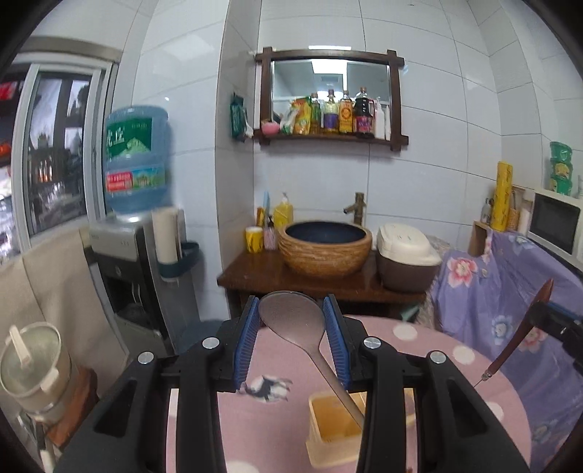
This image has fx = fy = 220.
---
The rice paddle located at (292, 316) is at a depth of 11.6 cm.
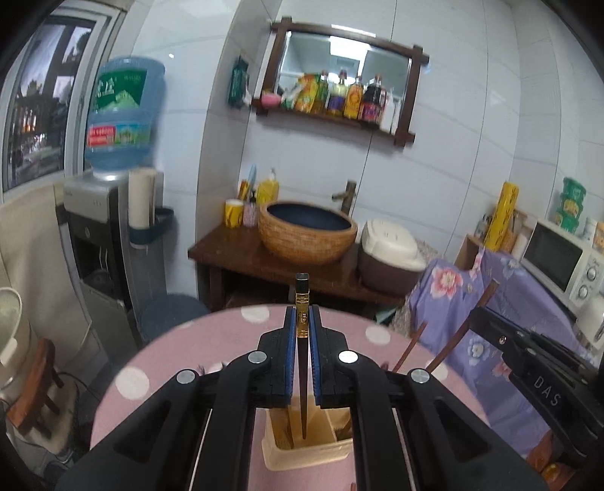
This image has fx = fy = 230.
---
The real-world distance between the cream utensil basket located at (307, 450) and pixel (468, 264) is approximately 126.5 cm.
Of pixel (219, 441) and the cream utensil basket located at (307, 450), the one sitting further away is the cream utensil basket located at (307, 450).
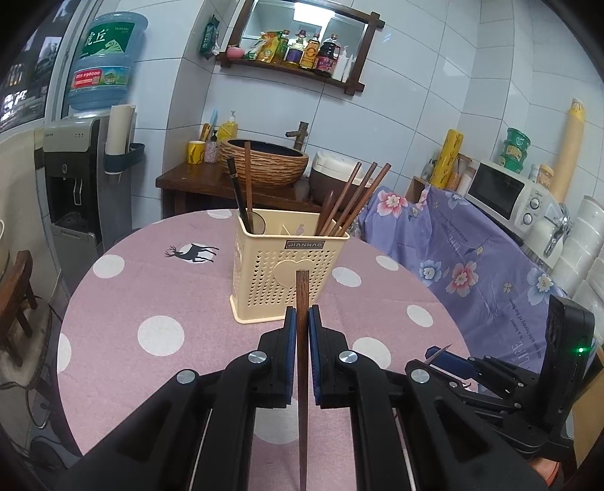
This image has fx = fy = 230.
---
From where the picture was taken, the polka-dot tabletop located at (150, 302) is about 29.8 cm away.
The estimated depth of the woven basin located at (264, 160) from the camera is 76.9 cm.
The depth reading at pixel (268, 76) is 91.6 cm.
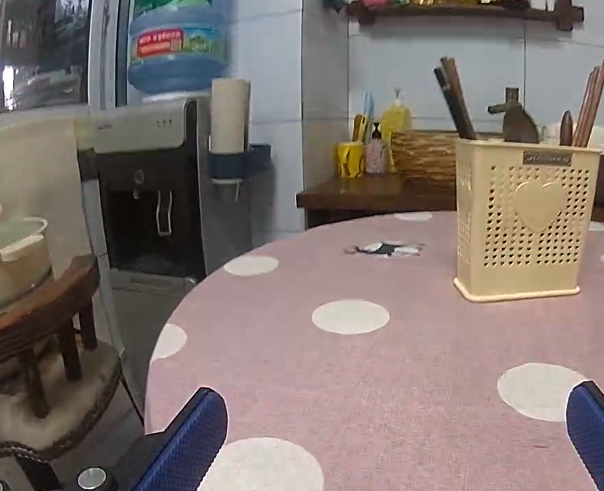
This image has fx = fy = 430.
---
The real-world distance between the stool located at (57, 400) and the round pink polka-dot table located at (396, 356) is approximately 42.3 cm.
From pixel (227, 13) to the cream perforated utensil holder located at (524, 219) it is 97.5 cm.
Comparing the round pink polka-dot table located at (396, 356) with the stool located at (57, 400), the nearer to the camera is the round pink polka-dot table.
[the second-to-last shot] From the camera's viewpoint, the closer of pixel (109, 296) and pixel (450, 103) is pixel (109, 296).
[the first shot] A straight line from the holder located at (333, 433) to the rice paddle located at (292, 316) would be 28.5 cm long.
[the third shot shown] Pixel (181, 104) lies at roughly 71.1 cm from the camera.
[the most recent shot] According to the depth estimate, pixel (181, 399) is 27.4 cm from the camera.
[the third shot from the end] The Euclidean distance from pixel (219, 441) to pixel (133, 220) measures 72.1 cm.
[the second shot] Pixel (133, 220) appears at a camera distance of 55.2 cm.
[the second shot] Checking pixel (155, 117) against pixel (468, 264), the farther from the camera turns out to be pixel (468, 264).
